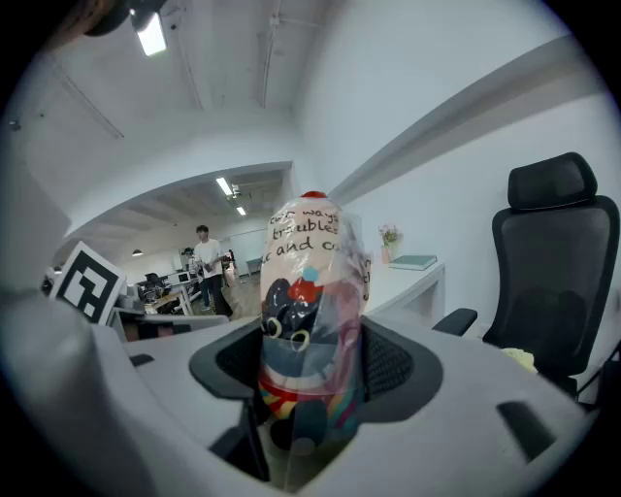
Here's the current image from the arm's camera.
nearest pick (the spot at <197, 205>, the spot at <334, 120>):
the spot at <334, 120>
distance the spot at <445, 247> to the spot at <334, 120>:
1.28 meters
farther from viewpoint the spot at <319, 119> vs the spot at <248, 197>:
the spot at <248, 197>
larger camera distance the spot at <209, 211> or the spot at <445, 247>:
the spot at <209, 211>
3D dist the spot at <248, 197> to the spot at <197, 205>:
2.32 meters
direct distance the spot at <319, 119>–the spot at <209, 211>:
5.50 meters
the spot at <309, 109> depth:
1.35 meters
